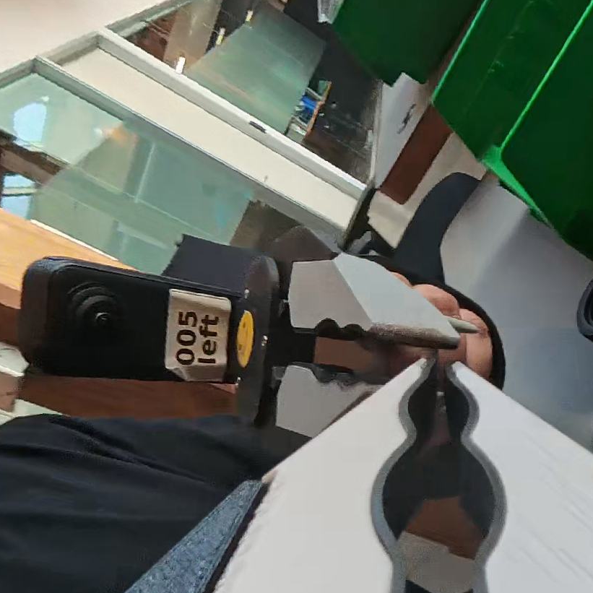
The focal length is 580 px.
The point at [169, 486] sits 40 centimetres from the camera.
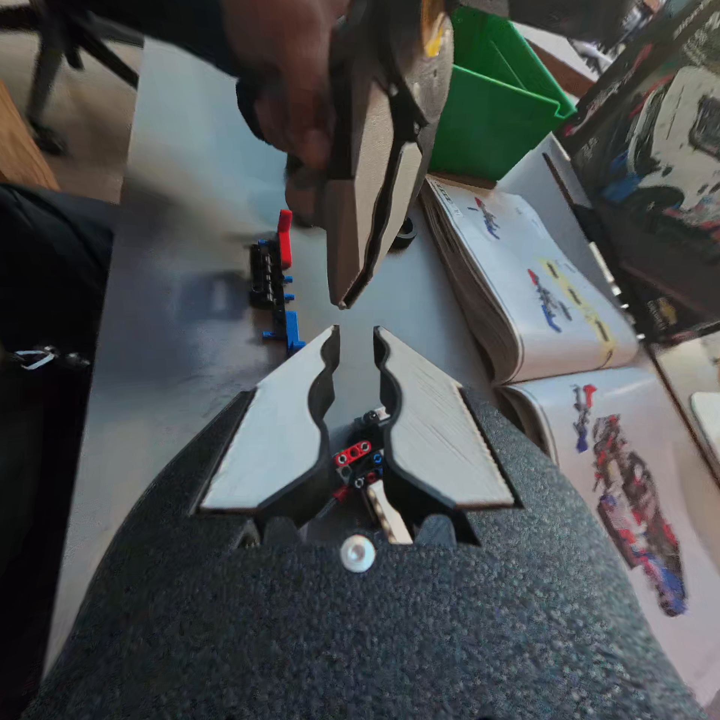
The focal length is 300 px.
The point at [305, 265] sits 25 centimetres from the camera.
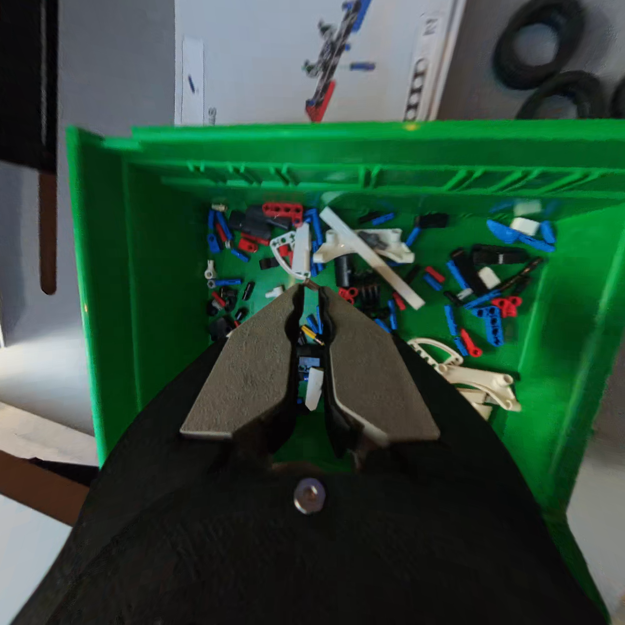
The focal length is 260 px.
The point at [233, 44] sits 18 centimetres from the camera.
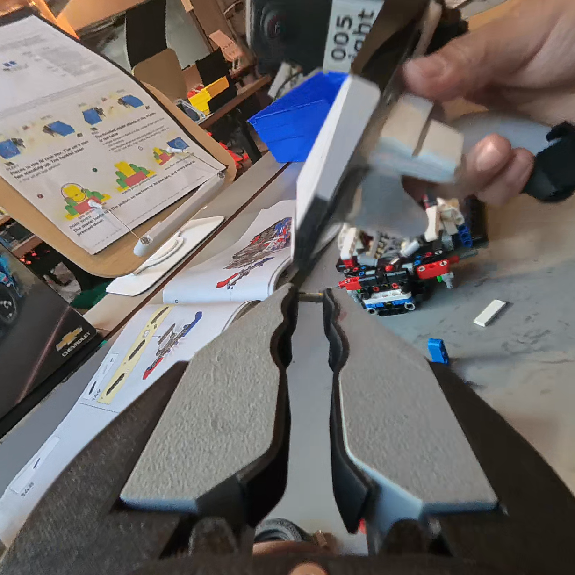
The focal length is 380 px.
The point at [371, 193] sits 19 centimetres from the camera.
